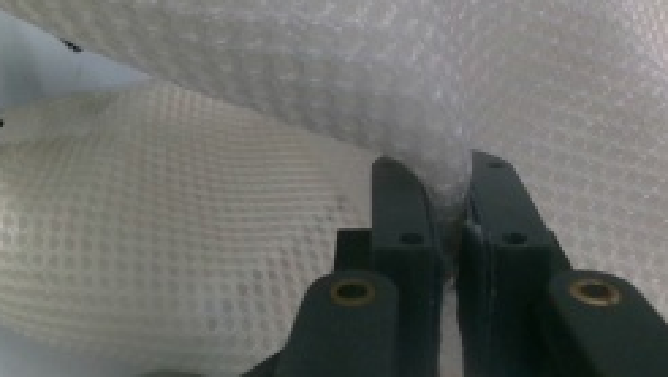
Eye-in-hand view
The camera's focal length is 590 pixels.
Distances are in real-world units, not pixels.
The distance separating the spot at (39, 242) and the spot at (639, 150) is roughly 15.9 cm.
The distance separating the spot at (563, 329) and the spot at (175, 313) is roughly 10.3 cm.
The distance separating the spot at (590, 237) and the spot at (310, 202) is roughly 7.8 cm.
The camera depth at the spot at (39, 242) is 15.5 cm.
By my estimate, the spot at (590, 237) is 14.7 cm from the camera.
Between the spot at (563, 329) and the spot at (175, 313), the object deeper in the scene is the spot at (175, 313).
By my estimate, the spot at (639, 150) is 15.5 cm from the camera.
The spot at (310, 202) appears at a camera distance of 17.6 cm.
